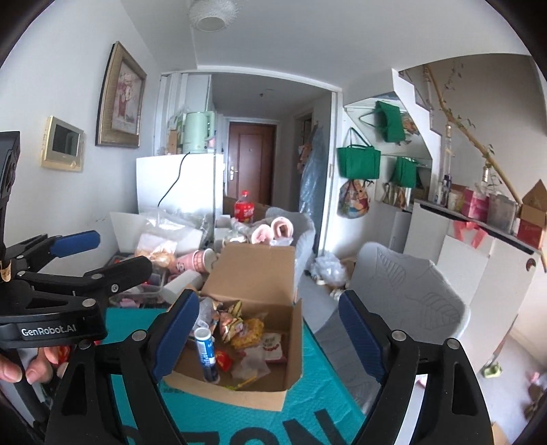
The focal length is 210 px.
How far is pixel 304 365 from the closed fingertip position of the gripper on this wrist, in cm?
37.7

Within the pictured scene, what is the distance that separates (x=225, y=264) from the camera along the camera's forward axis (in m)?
0.602

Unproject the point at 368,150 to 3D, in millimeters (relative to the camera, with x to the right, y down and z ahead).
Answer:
(959, -802, 1759)

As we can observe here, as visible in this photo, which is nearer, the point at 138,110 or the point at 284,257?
the point at 284,257

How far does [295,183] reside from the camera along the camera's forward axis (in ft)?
10.353

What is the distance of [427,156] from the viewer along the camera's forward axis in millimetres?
1407

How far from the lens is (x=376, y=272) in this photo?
1.921 feet

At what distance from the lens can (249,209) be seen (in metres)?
0.993

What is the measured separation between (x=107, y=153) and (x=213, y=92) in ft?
6.019

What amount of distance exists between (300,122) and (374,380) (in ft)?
11.094

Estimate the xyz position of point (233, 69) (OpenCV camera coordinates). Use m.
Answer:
(-0.312, -1.422, 1.397)

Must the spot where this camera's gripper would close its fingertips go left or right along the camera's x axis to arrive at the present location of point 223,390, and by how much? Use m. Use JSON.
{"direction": "left", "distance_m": 0.074}

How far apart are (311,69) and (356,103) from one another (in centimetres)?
52.6

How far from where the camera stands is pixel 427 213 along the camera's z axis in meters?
1.284

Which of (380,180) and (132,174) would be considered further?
(380,180)

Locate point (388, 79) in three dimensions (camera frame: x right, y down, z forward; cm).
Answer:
(89.5, -115.6, 107.8)

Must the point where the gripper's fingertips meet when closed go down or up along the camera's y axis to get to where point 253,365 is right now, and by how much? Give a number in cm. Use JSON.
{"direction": "down", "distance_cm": 21.0}

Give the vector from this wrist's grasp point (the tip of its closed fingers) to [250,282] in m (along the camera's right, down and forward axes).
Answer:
(-0.051, 0.091, 0.408)

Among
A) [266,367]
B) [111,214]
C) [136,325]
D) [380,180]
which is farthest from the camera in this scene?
[380,180]

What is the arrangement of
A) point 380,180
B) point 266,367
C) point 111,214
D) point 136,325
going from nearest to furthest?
1. point 266,367
2. point 136,325
3. point 111,214
4. point 380,180

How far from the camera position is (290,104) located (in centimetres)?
254.0

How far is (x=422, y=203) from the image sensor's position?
1331mm

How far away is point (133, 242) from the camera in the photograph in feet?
2.211

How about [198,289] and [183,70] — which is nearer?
[198,289]

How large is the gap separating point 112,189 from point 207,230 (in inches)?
22.58

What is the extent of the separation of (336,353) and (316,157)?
80.97 inches

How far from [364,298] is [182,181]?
101.9 centimetres
